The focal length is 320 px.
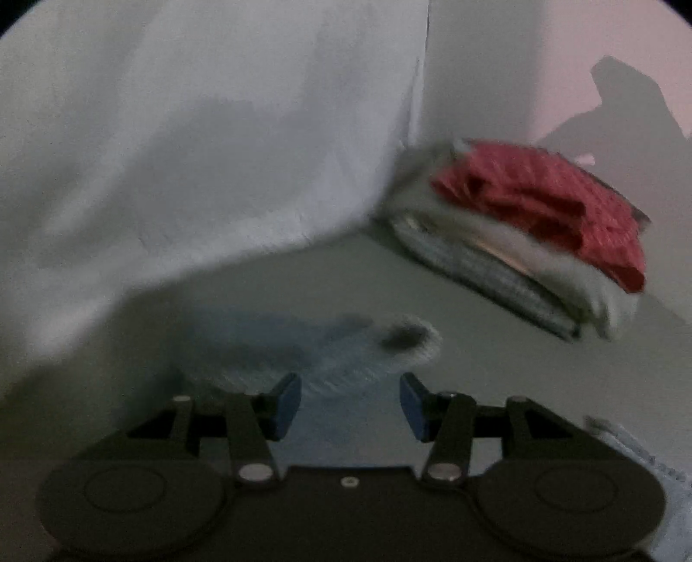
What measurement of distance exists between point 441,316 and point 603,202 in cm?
24.4

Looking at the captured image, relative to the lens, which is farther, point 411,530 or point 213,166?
point 213,166

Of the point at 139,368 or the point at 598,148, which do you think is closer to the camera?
the point at 139,368

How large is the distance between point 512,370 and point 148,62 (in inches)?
15.82

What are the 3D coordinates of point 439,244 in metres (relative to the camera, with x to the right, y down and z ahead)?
(0.102, -0.064, 0.361)

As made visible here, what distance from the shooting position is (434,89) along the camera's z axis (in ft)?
1.500

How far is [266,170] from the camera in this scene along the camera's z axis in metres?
0.301

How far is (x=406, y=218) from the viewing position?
1.260 feet

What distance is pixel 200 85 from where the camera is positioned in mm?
206

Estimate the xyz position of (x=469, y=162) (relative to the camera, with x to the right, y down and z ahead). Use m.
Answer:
(0.129, -0.150, 0.313)

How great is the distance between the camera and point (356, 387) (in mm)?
239

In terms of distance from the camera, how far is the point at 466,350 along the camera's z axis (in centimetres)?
26.7

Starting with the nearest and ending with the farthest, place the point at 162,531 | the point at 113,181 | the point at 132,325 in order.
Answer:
1. the point at 162,531
2. the point at 113,181
3. the point at 132,325

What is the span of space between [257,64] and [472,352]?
0.329m

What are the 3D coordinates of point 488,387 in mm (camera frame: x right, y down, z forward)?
(112, 72, 241)

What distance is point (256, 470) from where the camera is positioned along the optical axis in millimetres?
55

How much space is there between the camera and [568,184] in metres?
0.269

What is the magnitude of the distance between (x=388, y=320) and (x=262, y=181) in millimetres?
188

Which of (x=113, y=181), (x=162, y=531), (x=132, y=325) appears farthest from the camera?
(x=132, y=325)

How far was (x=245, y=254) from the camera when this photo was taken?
1.113 ft

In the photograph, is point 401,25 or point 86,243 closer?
point 86,243

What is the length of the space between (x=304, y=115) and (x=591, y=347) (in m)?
0.389

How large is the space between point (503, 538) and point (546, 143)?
52.4 cm
